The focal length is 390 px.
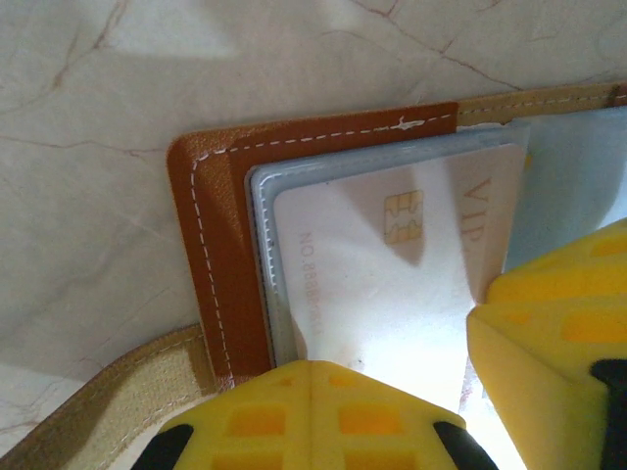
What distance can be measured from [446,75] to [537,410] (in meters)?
0.065

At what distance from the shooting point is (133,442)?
0.088 meters

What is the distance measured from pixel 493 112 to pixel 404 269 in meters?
0.039

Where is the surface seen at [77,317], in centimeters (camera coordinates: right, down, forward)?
(-4.5, 1.6, 7.5)

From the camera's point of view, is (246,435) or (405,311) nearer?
(246,435)

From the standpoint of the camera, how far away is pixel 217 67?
0.064m

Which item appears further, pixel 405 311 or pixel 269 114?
pixel 405 311

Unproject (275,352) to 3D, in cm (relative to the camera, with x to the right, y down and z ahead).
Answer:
(-0.7, 2.6, 8.6)

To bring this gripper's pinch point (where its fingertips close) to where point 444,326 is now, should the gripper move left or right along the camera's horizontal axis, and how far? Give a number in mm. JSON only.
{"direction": "right", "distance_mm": 34}

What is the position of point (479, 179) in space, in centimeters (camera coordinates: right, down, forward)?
(3.7, -1.2, 8.2)

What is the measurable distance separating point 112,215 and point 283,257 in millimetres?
32

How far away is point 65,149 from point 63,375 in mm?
48

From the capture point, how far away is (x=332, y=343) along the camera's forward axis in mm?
89

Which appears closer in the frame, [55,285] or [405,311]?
[55,285]

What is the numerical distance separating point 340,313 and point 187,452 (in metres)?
0.042

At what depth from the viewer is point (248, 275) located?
7.8cm

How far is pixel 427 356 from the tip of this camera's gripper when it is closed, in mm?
32

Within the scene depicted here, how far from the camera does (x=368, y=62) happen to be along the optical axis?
0.237ft

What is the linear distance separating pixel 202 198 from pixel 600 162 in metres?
0.097

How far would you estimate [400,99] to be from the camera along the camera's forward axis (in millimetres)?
78

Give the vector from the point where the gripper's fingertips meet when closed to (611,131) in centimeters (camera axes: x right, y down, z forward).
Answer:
(7.3, -6.1, 0.0)

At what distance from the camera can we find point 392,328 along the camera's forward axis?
93 mm

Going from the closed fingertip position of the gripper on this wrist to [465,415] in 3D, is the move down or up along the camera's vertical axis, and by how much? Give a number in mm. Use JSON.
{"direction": "down", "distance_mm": 22}

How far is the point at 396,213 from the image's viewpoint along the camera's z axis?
7.9cm

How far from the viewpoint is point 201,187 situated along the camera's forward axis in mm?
68
